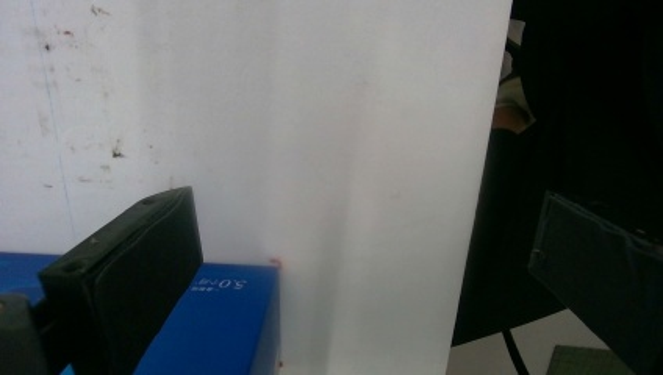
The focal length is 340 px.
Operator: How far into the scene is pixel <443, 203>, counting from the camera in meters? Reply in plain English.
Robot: Roughly 0.246 m.
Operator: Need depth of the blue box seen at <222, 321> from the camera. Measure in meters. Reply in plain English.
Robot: I'd estimate 0.192 m.
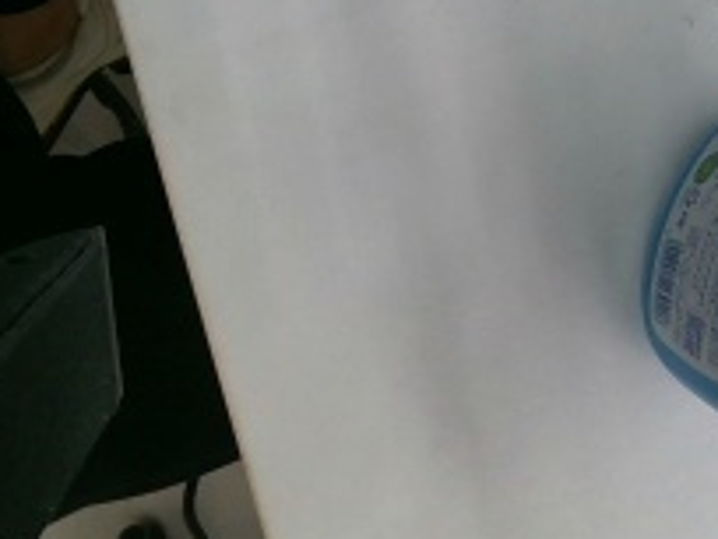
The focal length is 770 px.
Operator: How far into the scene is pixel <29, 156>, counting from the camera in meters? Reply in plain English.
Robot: Roughly 0.504 m.
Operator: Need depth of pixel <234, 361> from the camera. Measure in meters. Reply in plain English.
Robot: I'd estimate 0.254 m.
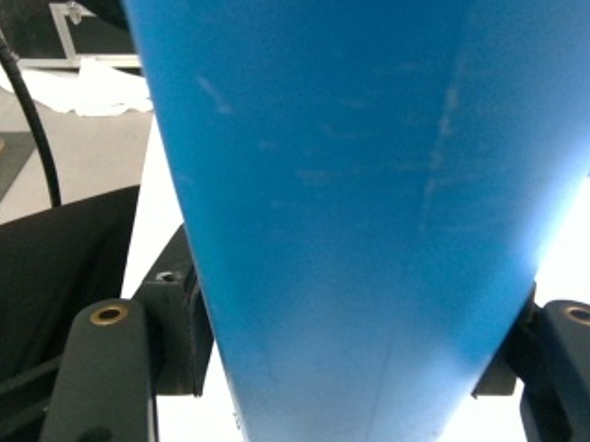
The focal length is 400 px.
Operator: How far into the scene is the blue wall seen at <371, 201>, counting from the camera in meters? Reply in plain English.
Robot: Roughly 0.045 m.
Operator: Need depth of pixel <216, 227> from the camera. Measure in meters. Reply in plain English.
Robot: I'd estimate 0.050 m.
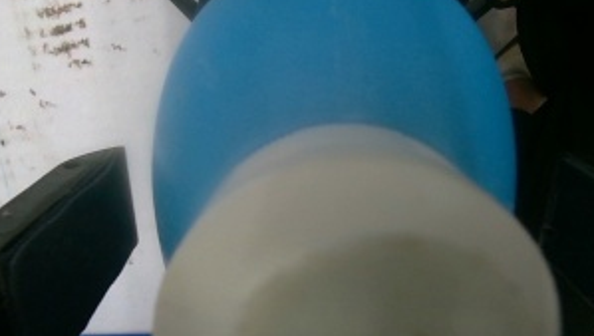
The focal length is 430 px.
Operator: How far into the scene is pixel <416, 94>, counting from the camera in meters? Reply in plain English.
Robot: Roughly 0.078 m.
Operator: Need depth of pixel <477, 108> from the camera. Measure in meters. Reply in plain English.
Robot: I'd estimate 0.082 m.
